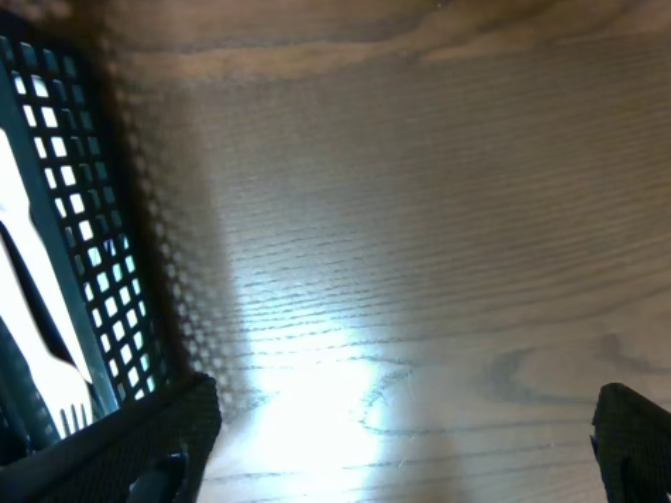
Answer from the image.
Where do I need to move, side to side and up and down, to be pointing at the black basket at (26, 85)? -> 145 millimeters left and 55 millimeters up.
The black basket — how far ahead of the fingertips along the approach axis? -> Something like 111 millimeters.
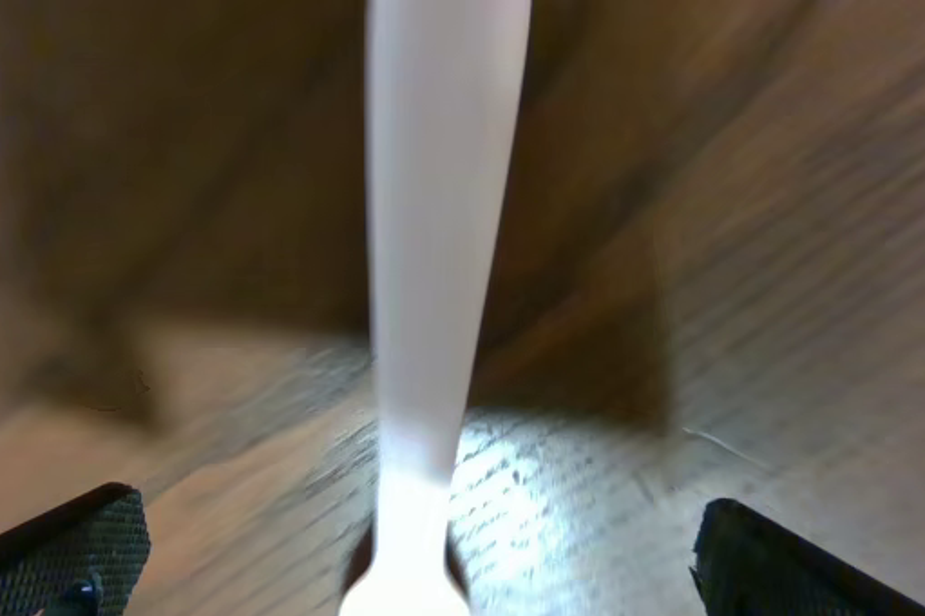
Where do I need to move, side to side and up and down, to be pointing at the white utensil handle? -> 5 millimeters right and 73 millimeters up.
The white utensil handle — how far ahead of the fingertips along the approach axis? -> Something like 23 millimeters.
